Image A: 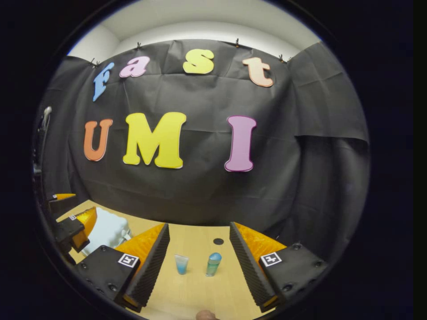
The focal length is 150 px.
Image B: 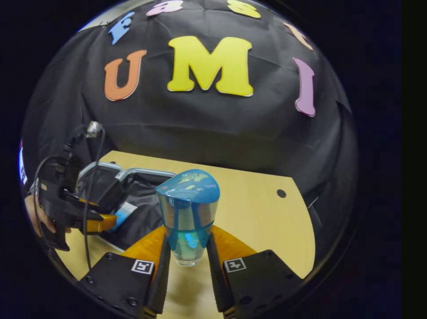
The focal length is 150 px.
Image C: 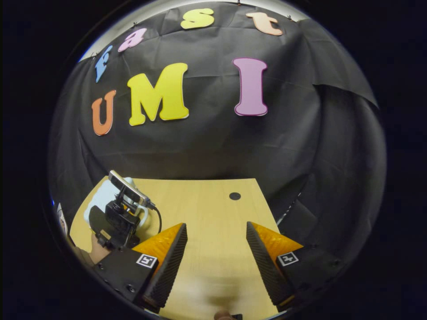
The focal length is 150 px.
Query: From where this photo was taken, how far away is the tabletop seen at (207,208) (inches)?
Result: approximately 22.2 in
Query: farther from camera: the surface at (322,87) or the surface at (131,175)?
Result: the surface at (131,175)
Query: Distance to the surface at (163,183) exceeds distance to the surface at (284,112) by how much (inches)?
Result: approximately 5.3 in
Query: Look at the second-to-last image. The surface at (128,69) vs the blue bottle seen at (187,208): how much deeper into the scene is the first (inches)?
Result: approximately 16.7 in
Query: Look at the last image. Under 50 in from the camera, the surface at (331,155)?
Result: yes
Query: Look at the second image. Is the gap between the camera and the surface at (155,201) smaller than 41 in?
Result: yes
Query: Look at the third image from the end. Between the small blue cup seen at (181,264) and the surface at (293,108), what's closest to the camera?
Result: the small blue cup seen at (181,264)
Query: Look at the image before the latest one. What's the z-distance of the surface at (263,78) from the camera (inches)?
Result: approximately 18.2 in
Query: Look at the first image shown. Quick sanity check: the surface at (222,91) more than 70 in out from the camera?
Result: no
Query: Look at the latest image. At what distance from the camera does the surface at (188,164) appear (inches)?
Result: approximately 29.5 in
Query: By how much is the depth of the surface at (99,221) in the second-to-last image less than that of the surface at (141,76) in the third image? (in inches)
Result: 14.5 in
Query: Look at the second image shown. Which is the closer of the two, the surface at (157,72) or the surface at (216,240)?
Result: the surface at (216,240)
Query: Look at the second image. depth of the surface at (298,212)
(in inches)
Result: approximately 17.5 in
